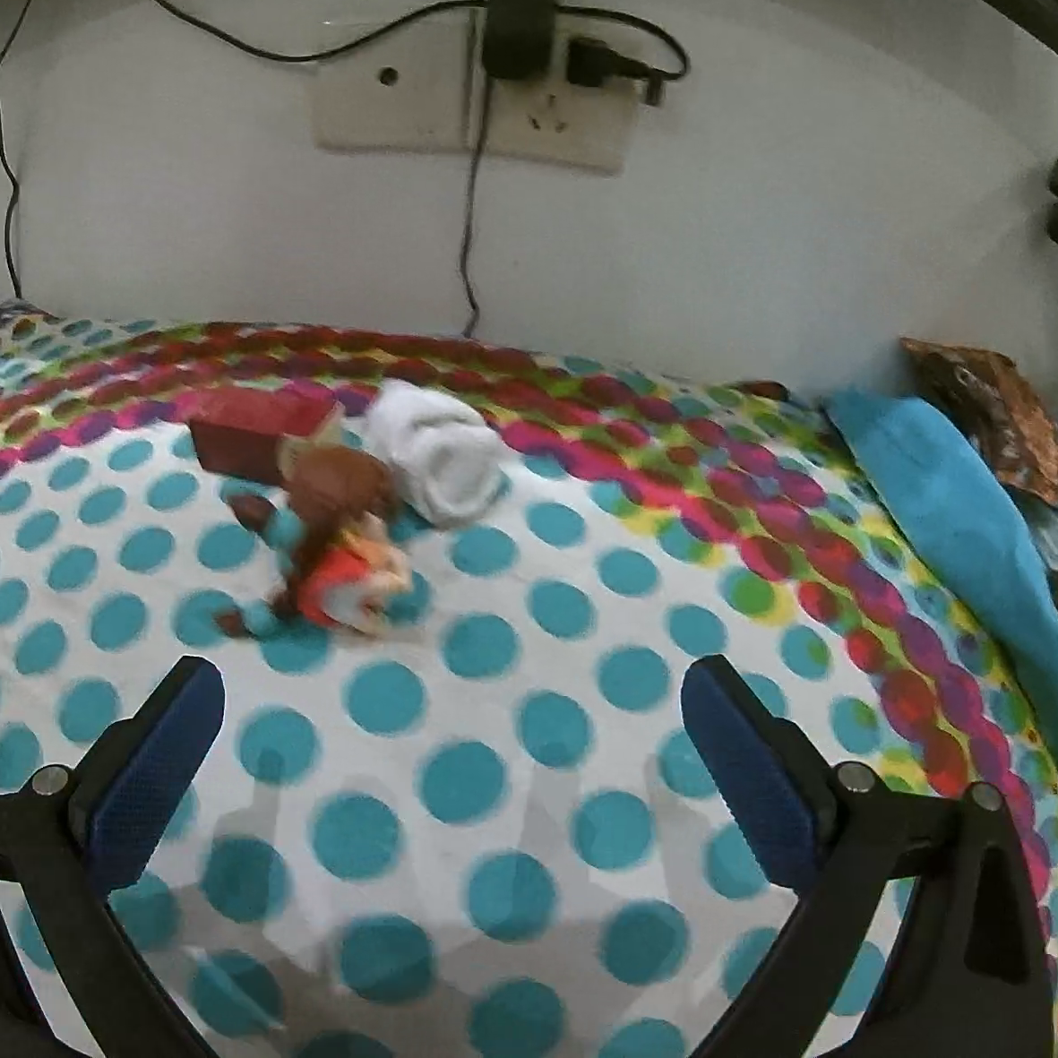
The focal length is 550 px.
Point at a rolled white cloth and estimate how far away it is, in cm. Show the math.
Location: (442, 463)
Endpoints: (375, 398), (493, 503)
Size in pixels = √((493 − 375)² + (503 − 398)²) = 158 px
Real size ≈ 6.1 cm
Distance = focal length × real size ÷ size in pixels = 550 × 6.1 ÷ 158 = 21.2 cm
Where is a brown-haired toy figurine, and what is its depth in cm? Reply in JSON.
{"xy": [339, 539], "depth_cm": 15.7}
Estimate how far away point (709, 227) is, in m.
0.256
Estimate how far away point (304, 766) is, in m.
0.135
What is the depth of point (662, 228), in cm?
26.3
